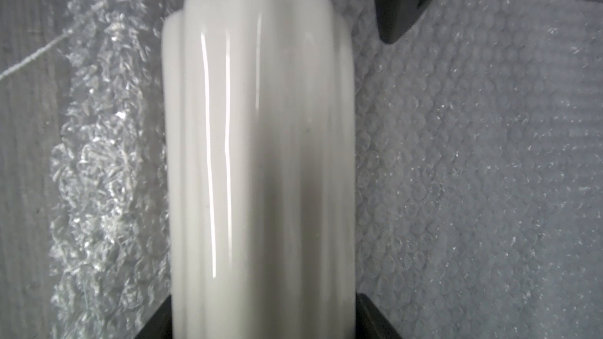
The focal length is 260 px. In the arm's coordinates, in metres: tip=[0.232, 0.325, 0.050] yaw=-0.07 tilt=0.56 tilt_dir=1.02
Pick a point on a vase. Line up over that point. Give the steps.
Vase: pixel (260, 123)
Where the gripper would land: (254, 271)
Gap right in the image ≈ -0.012 m (measured in the arm's xy plane; from this camera angle, the point appears right of the landing spot)
Gap up in the image ≈ 0.056 m
Image right, in the arm's axes = (cos(yaw), sin(yaw)) = (cos(-0.07), sin(-0.07)) = (0.998, -0.070)
Image up, in the arm's axes = (-sin(yaw), cos(yaw)) = (0.070, 0.998)
Move = gap right · image right + gap up · image up = -0.012 · (0.998, -0.070) + 0.056 · (0.070, 0.998) = (-0.008, 0.057) m
Goal = tip + move = (0.232, 0.325) + (-0.008, 0.057) = (0.224, 0.382) m
Length of the move = √((-0.008)² + 0.057²) = 0.058 m
Lined up to begin with (within 0.02 m)? 0.058 ≥ 0.02, so no
